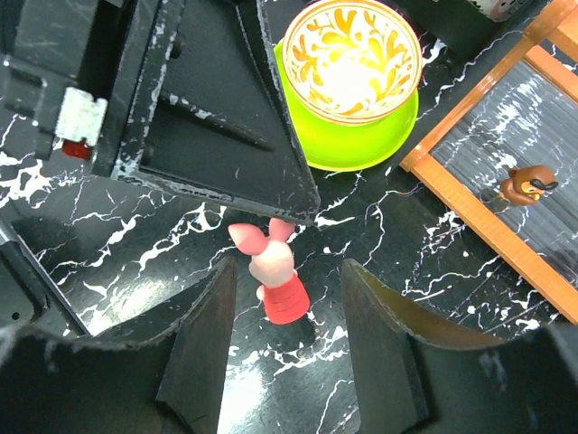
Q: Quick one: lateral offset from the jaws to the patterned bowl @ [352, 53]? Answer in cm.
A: right by 5.9
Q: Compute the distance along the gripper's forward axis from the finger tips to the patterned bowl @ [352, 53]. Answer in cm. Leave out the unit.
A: 24.8
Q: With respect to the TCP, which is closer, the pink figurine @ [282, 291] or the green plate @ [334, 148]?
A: pink figurine
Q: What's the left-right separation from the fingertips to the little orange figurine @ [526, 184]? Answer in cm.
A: right by 18.4
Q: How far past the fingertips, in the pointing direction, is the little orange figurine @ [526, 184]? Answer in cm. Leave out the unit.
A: 11.4
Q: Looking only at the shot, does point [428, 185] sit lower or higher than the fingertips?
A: higher
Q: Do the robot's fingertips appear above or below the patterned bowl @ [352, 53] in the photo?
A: below
